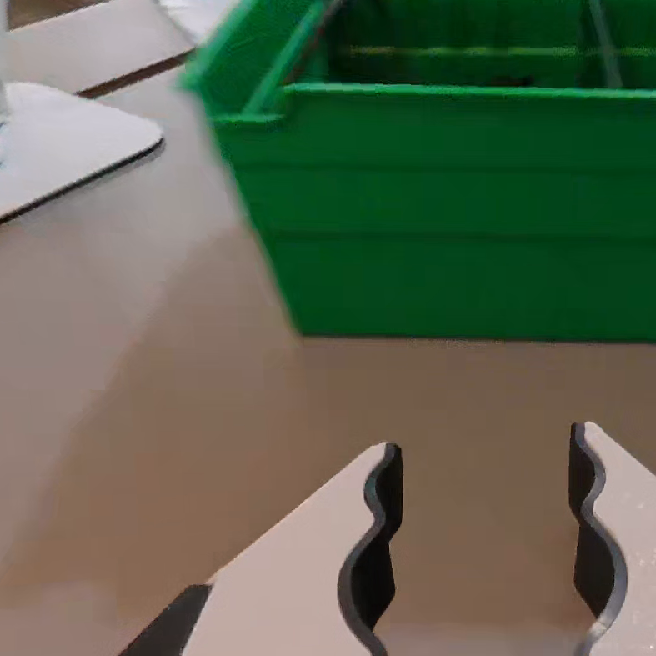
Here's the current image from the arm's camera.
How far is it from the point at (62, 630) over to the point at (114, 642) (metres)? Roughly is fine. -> 0.02 m
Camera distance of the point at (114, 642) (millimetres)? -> 204 mm
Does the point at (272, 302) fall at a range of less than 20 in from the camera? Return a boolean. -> true
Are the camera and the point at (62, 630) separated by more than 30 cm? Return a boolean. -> false
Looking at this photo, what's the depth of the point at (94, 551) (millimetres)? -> 234 mm
